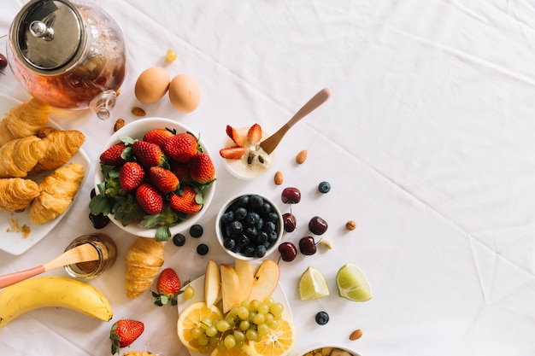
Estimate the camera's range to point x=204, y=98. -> Point x=204, y=98 sits about 1011mm away.
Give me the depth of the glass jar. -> Close to 963mm.
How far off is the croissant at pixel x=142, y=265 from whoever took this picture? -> Roughly 959mm.
